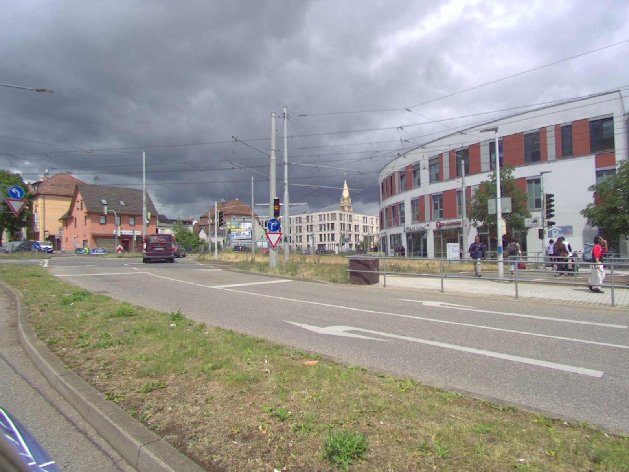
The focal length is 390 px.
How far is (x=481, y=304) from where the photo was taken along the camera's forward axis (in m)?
8.75

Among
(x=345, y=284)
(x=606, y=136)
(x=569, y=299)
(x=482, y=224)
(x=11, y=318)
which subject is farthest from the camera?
(x=482, y=224)

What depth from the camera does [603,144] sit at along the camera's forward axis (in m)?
30.1

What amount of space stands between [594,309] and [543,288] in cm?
339

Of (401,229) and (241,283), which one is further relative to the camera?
(401,229)

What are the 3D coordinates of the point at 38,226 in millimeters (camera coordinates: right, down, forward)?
(-52748, -1746, 76562)

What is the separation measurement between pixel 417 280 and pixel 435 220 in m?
30.2

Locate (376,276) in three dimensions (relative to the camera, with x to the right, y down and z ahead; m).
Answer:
(2.09, 1.32, 13.02)

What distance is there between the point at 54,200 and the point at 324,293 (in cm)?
8478

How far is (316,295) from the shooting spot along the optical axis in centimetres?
1066

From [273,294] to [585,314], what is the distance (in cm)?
720

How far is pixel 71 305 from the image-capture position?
24.8 ft

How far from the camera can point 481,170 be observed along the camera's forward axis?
37125 millimetres

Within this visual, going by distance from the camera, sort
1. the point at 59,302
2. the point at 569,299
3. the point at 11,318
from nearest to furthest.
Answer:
the point at 11,318 → the point at 59,302 → the point at 569,299

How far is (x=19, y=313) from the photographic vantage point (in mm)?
7123

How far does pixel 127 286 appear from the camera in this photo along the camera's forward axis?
41.3 feet

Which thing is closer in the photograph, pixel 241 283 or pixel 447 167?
pixel 241 283

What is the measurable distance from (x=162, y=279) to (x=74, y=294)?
5804mm

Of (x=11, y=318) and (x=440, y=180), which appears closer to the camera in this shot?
(x=11, y=318)

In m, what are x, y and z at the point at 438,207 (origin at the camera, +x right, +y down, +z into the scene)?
(13.33, -2.97, 41.87)

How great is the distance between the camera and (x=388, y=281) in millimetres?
13599

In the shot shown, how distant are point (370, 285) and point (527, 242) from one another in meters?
26.9

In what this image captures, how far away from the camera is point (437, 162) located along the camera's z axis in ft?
138
